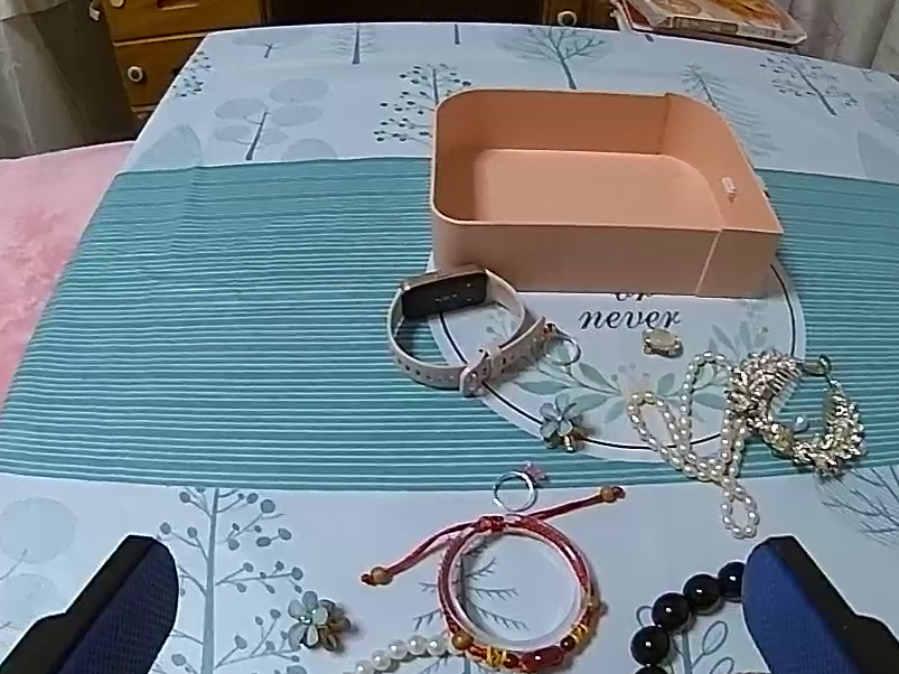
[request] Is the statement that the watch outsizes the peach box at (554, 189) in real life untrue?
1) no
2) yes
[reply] 2) yes
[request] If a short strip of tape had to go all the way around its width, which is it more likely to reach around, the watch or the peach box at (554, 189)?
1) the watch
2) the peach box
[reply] 1) the watch
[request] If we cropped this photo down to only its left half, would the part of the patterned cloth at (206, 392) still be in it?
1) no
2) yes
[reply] 2) yes
